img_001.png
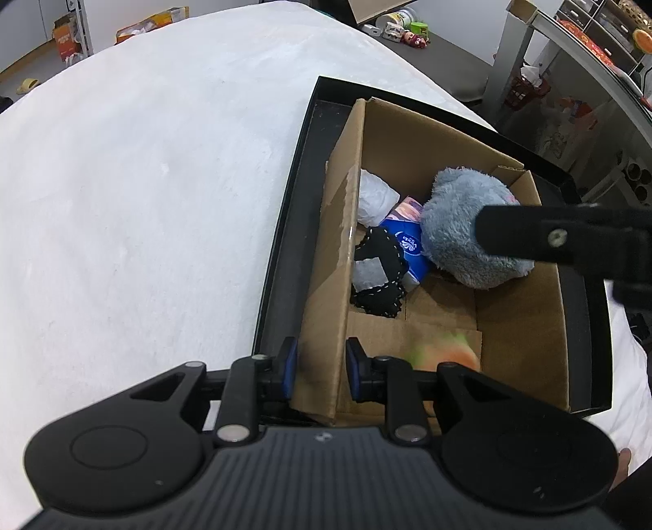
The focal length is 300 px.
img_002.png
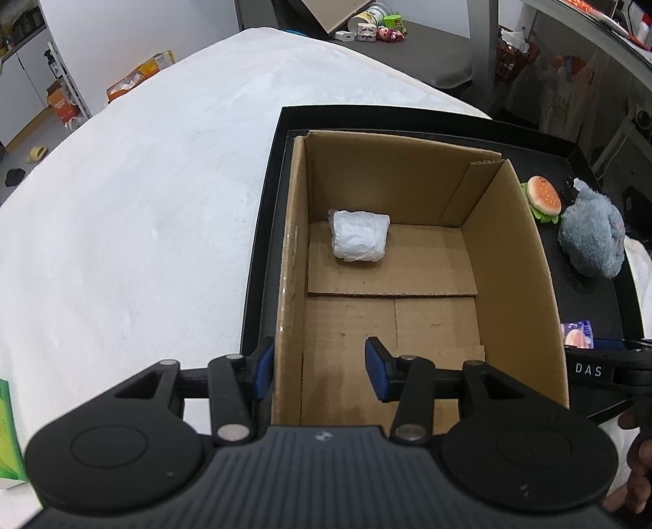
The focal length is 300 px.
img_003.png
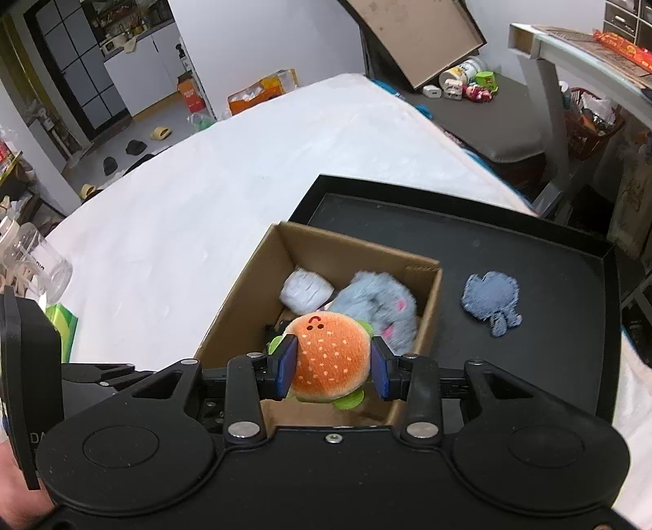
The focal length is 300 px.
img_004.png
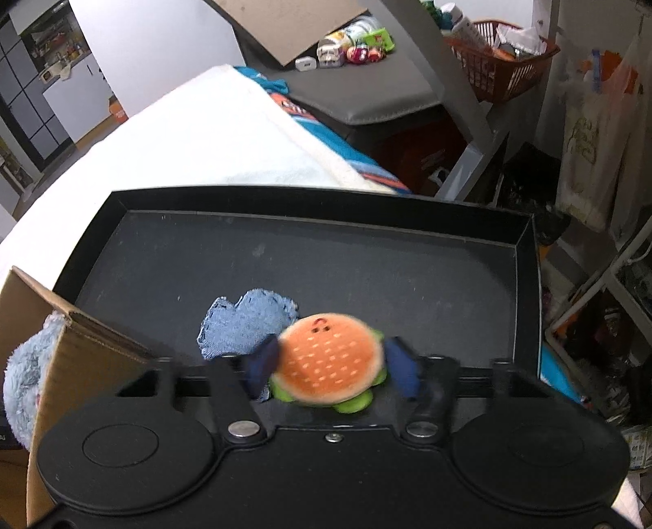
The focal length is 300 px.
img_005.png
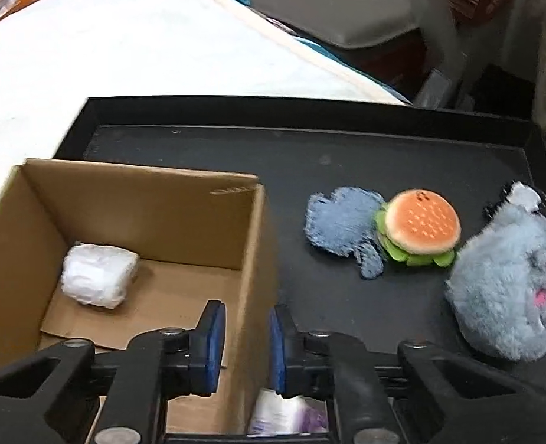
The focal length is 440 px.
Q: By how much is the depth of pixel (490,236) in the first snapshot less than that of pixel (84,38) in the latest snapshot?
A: 16.3 inches.
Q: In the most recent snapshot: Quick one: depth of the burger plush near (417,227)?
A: 10.9 inches.
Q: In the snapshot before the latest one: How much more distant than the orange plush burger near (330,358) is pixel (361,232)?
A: 3.3 inches.
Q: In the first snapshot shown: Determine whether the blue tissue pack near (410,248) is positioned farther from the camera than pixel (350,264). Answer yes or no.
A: Yes.
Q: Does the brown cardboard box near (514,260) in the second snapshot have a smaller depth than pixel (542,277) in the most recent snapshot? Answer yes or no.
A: Yes.
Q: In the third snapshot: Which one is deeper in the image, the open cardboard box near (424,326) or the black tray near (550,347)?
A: The black tray.
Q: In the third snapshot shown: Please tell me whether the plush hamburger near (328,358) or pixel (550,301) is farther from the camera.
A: Pixel (550,301).
